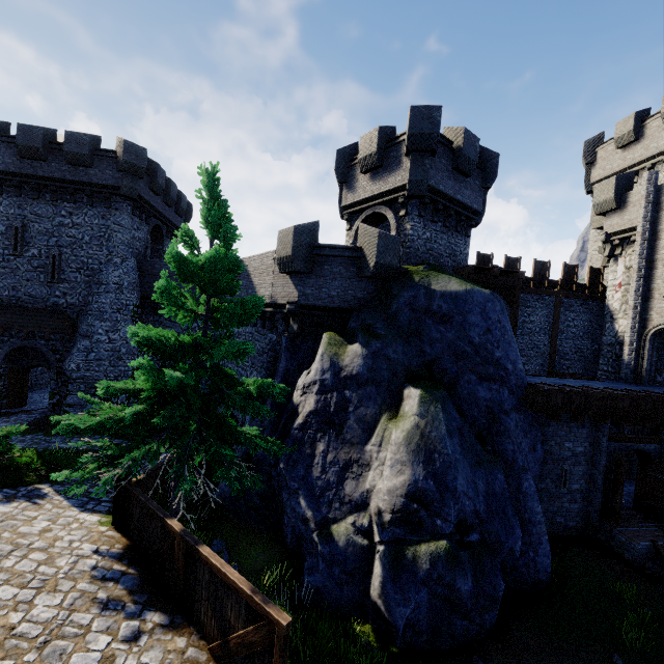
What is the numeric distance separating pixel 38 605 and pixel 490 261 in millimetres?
23246

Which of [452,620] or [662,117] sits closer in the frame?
[452,620]

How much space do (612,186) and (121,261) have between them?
2968 cm

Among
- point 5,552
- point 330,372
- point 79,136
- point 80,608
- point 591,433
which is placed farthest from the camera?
point 79,136

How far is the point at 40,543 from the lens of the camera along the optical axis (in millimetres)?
7488

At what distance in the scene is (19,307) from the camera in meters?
20.1

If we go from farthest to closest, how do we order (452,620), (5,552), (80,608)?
(452,620)
(5,552)
(80,608)

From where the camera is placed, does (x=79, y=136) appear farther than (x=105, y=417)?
Yes

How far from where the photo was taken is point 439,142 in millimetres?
15195

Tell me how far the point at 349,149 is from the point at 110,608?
66.4 ft

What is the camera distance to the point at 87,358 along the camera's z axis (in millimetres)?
19922

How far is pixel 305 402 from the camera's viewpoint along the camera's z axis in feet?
38.6

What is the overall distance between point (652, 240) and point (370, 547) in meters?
20.8

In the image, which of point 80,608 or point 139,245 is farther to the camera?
point 139,245

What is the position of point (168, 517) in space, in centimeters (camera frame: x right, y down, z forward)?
(-361, 409, 734)

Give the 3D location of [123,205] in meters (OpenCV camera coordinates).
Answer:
(-13.11, -7.94, 20.92)

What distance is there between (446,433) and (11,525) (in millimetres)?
11263

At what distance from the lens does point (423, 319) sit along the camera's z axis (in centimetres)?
1302

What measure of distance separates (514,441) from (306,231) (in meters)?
11.1

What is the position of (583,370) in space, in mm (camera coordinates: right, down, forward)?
(15819, 2446, 20875)

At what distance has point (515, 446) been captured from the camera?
37.9 feet

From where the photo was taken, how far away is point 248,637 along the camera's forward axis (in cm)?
552

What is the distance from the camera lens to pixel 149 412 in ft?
26.7
